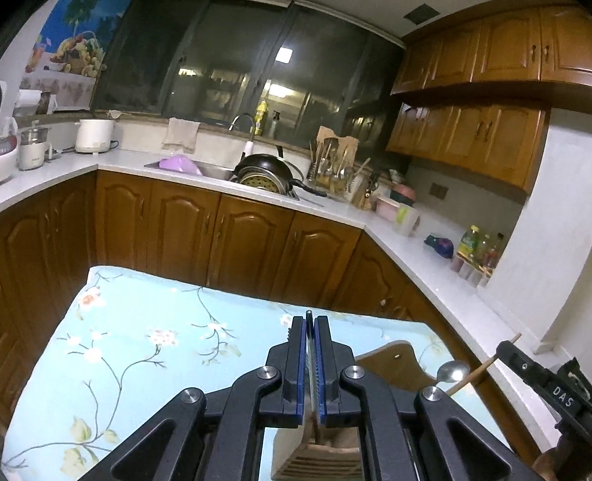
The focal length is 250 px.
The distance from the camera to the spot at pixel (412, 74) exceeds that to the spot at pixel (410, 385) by 1.36 meters.
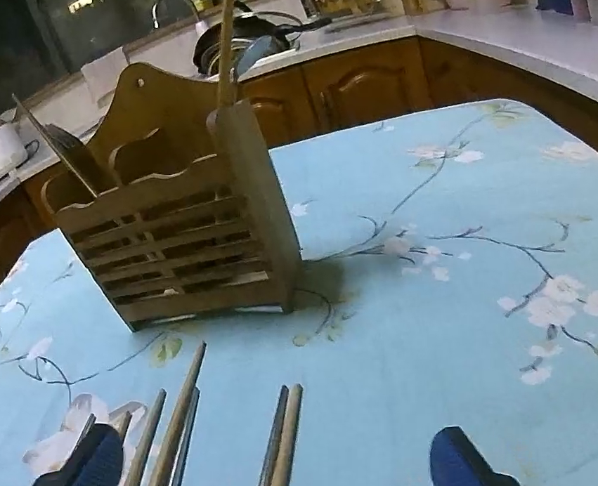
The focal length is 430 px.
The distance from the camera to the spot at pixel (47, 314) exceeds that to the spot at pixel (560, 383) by 0.22 meters.
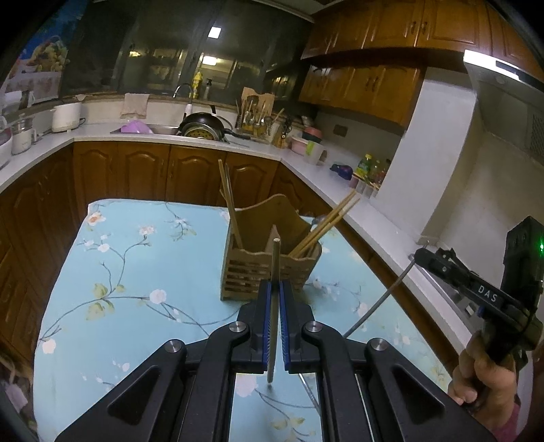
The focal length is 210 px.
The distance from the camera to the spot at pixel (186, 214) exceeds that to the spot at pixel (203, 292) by 0.19 meters.
